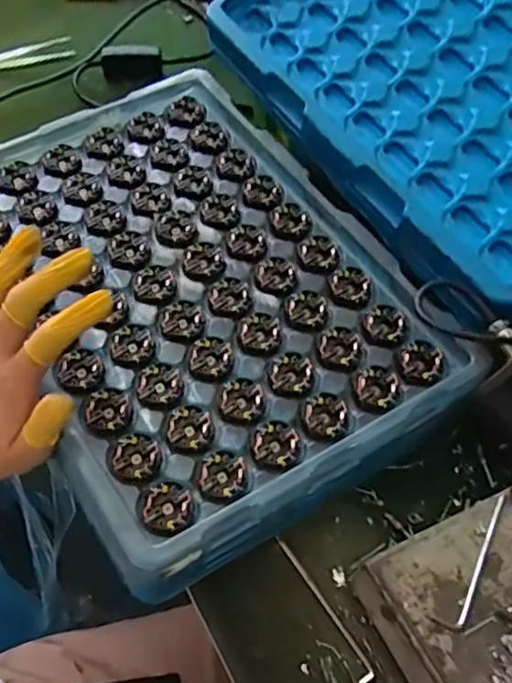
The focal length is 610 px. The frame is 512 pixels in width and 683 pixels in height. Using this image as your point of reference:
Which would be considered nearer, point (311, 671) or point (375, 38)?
point (311, 671)

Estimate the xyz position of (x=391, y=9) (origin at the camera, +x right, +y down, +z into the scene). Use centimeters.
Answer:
(10.4, -25.5, 54.4)

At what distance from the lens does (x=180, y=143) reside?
0.53 metres

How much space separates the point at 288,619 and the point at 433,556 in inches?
3.71

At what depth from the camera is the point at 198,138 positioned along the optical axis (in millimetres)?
539

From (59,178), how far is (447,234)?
0.30 meters

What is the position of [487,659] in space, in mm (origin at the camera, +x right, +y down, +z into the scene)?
(121, 167, 306)

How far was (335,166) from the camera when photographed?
505mm

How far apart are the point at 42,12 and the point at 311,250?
0.49m

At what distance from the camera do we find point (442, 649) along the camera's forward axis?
30.8cm

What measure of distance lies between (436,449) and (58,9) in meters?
0.65

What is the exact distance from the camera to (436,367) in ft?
1.38

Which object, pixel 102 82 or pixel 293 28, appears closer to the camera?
pixel 293 28

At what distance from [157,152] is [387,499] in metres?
0.33

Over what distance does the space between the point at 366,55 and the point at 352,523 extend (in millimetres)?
367

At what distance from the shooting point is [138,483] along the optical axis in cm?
35.4

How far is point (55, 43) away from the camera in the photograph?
657 mm

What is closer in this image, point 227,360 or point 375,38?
point 227,360

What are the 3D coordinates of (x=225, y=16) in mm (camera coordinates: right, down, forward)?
(-29, -267, 565)

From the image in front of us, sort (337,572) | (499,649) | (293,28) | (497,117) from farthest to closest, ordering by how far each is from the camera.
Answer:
1. (293,28)
2. (497,117)
3. (337,572)
4. (499,649)

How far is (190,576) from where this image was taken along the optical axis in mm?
346

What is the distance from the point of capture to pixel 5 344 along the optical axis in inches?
14.04

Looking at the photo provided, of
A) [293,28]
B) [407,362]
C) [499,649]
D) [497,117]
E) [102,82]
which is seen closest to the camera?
[499,649]
